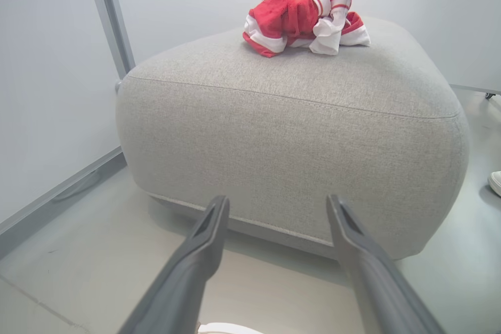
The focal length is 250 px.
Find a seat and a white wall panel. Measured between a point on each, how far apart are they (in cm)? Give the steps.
Seat: pixel (292, 129), depth ≈ 29.3 cm
White wall panel: pixel (29, 95), depth ≈ 44.0 cm
Gap in the image plane ≈ 49.8 cm
Depth gap = 44.0 - 29.3 = 14.7 cm
Straight-line distance = √(gap in the image plane² + depth gap²) = √(49.8² + 14.7²) = 51.9 cm
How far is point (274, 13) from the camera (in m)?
0.314
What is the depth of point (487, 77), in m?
1.057
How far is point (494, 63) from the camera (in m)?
1.021
